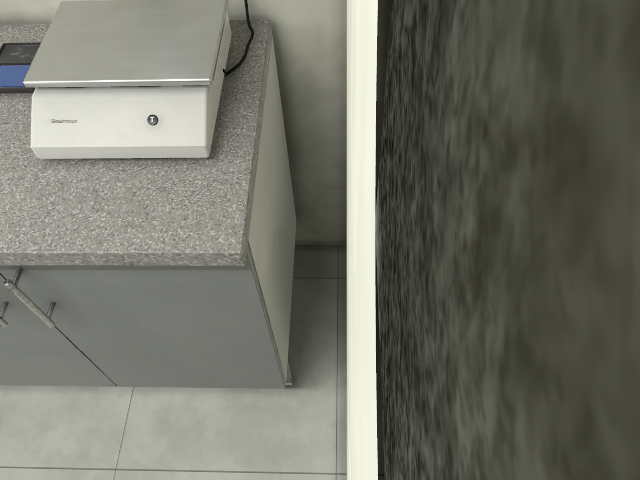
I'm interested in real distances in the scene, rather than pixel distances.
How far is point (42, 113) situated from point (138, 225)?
0.865 ft

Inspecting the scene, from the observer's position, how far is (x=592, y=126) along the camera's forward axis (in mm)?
226

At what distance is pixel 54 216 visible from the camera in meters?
0.89

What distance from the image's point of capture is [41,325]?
1.15 metres

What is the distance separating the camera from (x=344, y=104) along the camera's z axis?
1348mm

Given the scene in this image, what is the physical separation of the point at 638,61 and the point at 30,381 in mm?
1593

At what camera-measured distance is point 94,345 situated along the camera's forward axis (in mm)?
1232

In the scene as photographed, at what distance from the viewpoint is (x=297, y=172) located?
156.5 cm

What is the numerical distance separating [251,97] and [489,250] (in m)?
0.73

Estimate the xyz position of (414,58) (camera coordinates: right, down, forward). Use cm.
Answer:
(14.0, -26.9, 81.5)

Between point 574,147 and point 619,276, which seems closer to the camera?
point 619,276

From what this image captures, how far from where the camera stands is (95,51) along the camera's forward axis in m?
0.95

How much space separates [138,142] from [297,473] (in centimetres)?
99.6

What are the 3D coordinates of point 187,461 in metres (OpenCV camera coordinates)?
(-0.361, 0.604, 1.501)

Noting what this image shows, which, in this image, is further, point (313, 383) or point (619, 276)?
point (313, 383)

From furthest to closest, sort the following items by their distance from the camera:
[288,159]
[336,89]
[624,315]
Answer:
1. [288,159]
2. [336,89]
3. [624,315]

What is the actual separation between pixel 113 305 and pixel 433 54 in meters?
0.76

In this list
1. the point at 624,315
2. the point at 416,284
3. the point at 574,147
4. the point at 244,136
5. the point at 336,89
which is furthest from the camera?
the point at 336,89

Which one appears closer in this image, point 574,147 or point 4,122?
point 574,147

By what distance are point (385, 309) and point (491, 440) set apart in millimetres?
1038

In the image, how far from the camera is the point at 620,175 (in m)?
0.20

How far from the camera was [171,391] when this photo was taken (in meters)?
1.61

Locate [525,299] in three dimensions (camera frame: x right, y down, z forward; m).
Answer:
(0.116, 0.034, 0.311)
